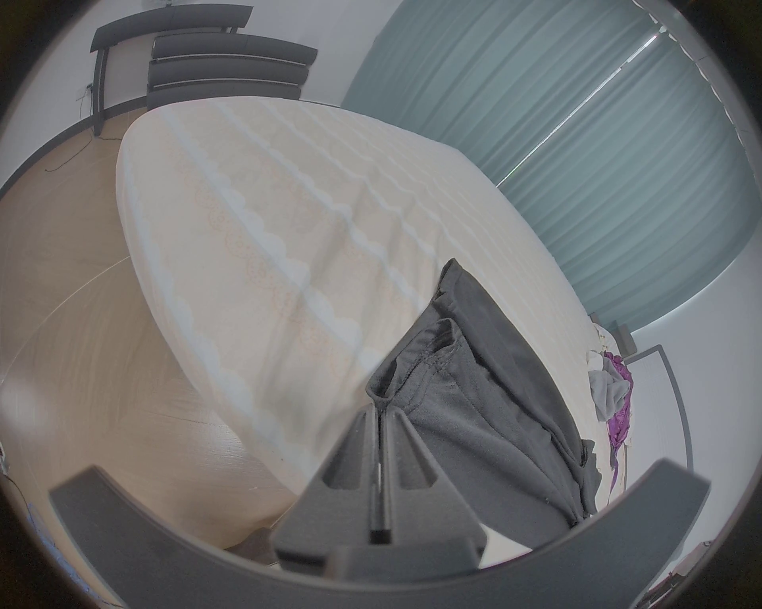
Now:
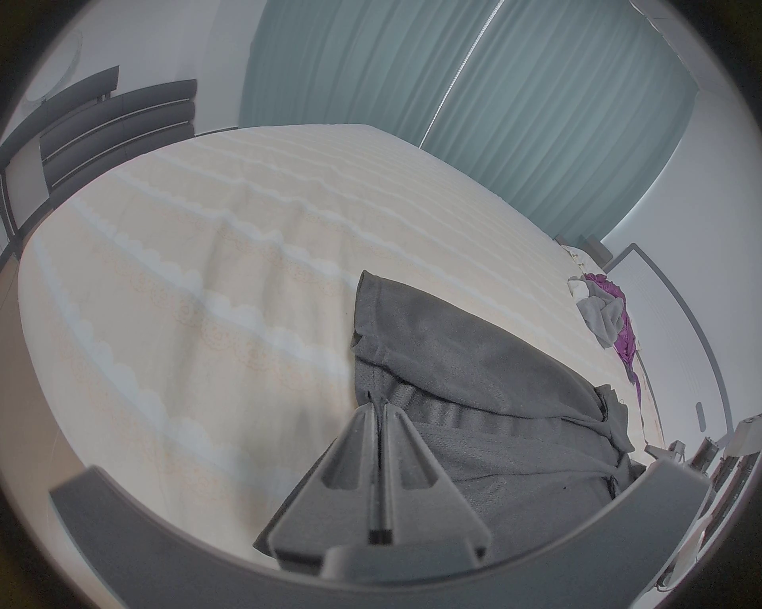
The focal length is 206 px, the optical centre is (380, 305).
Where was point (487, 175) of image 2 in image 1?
[548, 234]
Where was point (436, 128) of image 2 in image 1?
[517, 174]
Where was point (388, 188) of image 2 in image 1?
[469, 212]
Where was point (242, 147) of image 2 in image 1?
[367, 132]
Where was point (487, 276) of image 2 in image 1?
[525, 308]
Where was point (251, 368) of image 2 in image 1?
[375, 281]
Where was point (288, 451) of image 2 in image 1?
[386, 341]
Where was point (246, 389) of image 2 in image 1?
[370, 291]
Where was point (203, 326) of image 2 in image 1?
[347, 241]
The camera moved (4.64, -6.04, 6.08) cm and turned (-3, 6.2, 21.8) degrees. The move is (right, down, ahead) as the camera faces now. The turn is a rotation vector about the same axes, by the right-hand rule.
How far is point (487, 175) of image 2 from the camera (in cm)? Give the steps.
Same point in image 1: (548, 234)
Lens distortion: too large to triangulate
Estimated depth ~ 125.6 cm
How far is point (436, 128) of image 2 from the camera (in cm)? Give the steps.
Same point in image 1: (517, 174)
Lens distortion: too large to triangulate
Estimated depth ~ 112.8 cm
